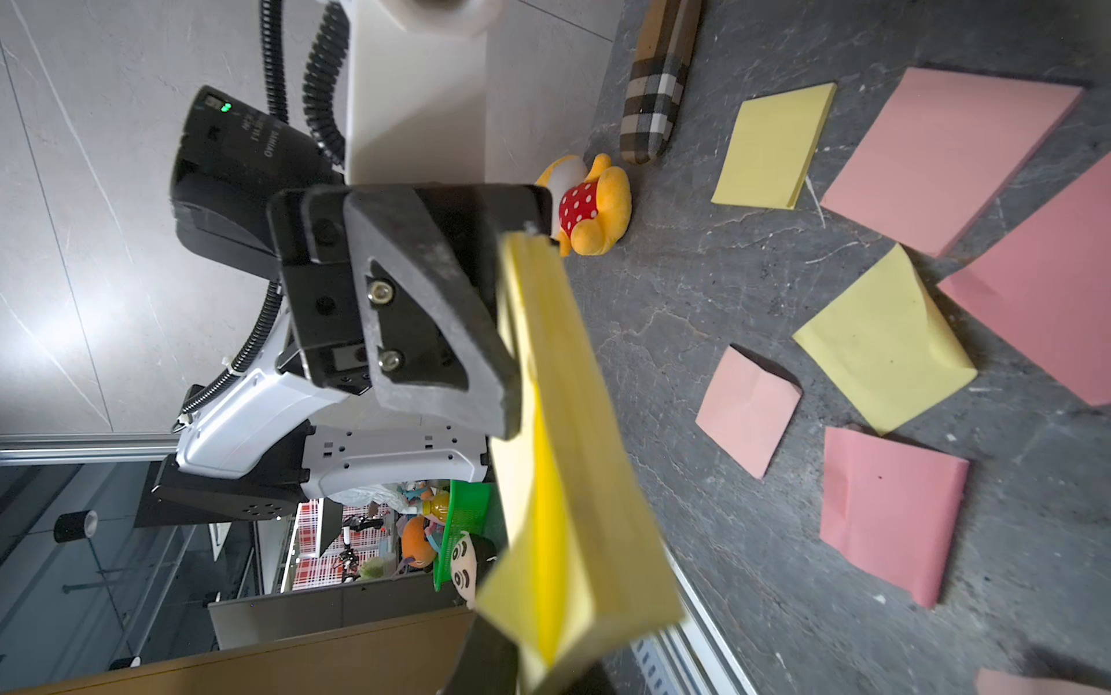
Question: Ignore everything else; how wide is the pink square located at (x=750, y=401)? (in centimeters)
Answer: 7 centimeters

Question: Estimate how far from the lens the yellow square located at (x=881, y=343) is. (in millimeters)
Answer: 235 millimeters

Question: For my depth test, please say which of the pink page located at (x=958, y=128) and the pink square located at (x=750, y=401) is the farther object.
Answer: the pink square

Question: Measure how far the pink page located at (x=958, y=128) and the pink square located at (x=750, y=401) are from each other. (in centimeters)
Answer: 19 centimeters

